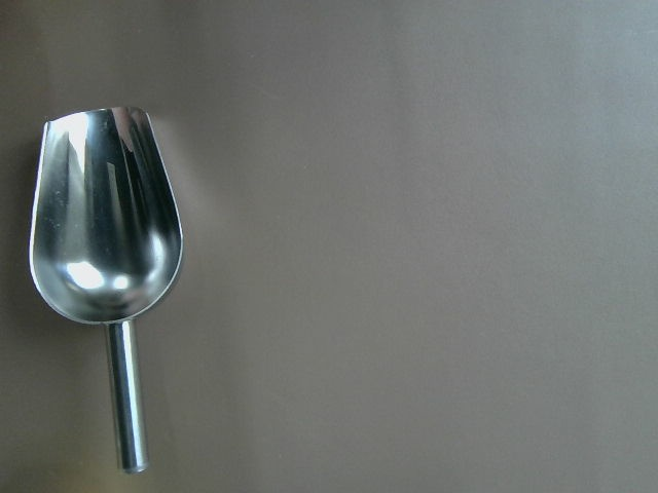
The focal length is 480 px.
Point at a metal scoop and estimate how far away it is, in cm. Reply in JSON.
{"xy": [103, 237], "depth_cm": 31.8}
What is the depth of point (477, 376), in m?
0.357
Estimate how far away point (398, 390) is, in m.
0.356
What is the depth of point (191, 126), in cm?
33.6
